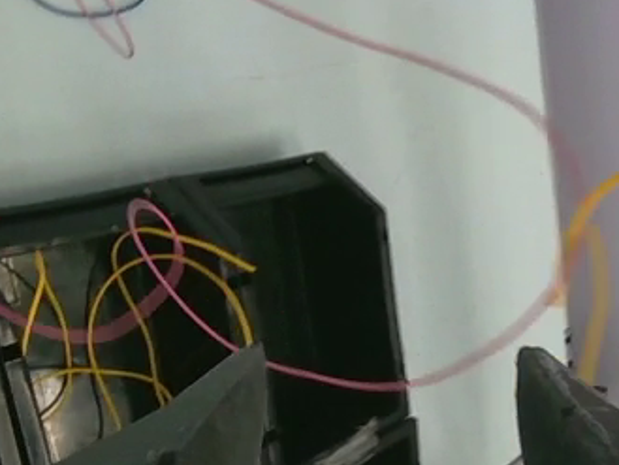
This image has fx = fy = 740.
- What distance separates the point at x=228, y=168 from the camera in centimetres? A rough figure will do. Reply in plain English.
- The z-distance from the camera to the point at x=228, y=168 is 45 cm.
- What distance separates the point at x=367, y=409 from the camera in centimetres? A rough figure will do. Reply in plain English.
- The z-distance from the camera to the point at x=367, y=409 is 48 cm.
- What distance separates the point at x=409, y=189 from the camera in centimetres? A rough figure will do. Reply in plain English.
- The z-distance from the camera to the point at x=409, y=189 is 61 cm.
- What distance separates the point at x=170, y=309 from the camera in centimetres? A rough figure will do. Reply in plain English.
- The z-distance from the camera to the point at x=170, y=309 is 43 cm.
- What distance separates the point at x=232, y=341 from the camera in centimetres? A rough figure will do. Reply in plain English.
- The z-distance from the camera to the point at x=232, y=341 is 39 cm.
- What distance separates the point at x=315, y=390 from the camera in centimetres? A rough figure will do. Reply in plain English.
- The z-distance from the camera to the point at x=315, y=390 is 53 cm.
